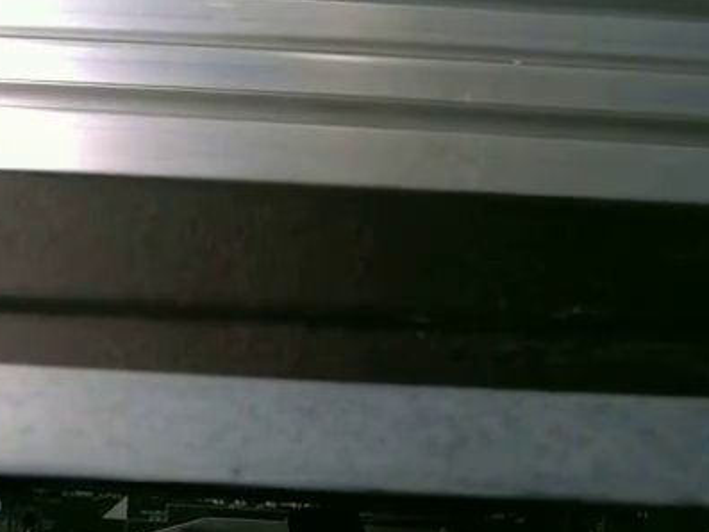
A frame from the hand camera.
[request] dist the spot at pixel x=283, y=20 to the spot at pixel x=622, y=75, in inches? Roughly is fine. Say it as you would aloud.
[reply] four inches
[request] Say which is nearer to the lens: the spot at pixel x=283, y=20 or the spot at pixel x=283, y=525.
[reply] the spot at pixel x=283, y=525
[request] Let me know the depth of the spot at pixel x=315, y=40. [inches] Roughly is fine. Say it as you would aloud.
[reply] nine inches
